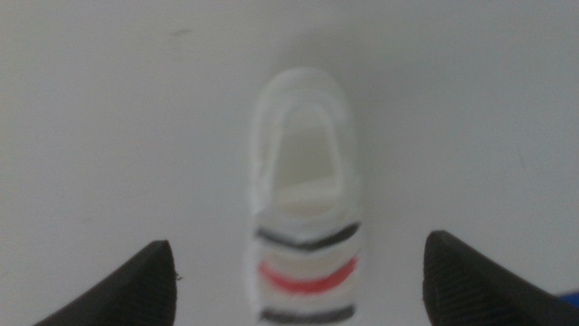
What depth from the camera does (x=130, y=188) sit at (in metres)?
0.197

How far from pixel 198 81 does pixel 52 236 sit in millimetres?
104

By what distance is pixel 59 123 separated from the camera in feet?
0.636

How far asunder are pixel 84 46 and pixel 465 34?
0.177m

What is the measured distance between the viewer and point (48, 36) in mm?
189

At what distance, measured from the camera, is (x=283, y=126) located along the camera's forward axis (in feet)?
0.635

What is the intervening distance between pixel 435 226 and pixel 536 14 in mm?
111

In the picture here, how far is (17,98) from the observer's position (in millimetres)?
192

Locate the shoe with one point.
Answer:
(306, 225)

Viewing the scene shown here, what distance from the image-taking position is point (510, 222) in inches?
7.91

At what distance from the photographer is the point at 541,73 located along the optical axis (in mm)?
195

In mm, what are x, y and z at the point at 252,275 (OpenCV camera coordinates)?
(-20, 54, 200)

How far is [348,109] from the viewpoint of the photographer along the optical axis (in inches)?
7.63

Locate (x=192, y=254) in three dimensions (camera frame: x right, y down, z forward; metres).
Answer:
(-0.050, 0.043, 0.200)
